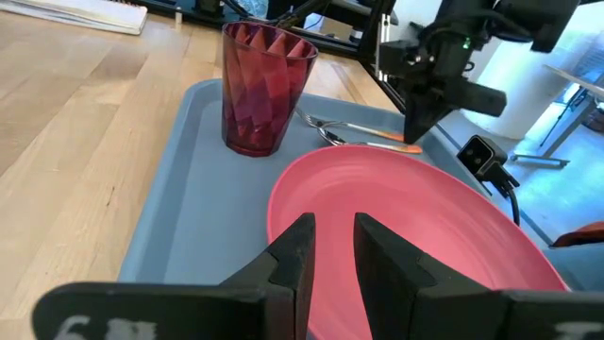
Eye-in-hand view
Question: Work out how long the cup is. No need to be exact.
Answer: 13 centimeters

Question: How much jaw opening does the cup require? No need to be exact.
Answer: 8 centimeters

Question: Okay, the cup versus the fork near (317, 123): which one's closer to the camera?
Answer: the cup

